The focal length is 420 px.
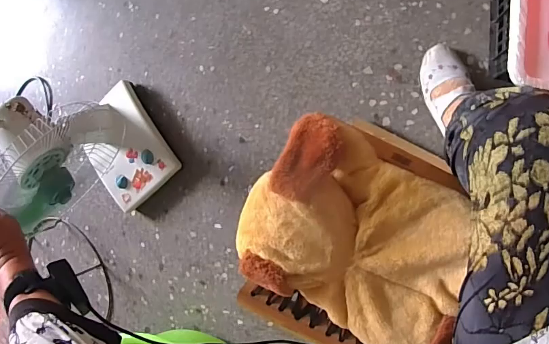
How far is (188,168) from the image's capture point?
91.2 cm

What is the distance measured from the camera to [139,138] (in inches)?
35.13

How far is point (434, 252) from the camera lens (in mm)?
414

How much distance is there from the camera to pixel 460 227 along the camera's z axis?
41.2 centimetres

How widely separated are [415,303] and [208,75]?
0.64 m

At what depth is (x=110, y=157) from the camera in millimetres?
802

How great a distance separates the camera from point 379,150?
472 mm

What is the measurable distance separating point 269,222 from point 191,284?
0.60 metres

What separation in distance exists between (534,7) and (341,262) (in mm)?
365

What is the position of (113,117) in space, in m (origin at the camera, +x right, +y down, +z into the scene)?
(-0.375, -0.119, 0.914)

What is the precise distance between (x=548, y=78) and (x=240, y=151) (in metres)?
0.61

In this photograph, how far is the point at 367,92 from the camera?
774 millimetres

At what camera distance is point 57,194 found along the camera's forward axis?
0.64m

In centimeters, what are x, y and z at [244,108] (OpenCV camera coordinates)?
(-6.3, -12.9, 85.7)

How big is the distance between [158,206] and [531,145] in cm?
83.0

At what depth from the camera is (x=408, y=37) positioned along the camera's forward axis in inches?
29.17

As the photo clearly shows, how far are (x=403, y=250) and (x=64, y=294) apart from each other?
1.282 ft

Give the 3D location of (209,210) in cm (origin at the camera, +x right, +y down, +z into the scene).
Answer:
(-14.2, 8.4, 90.8)
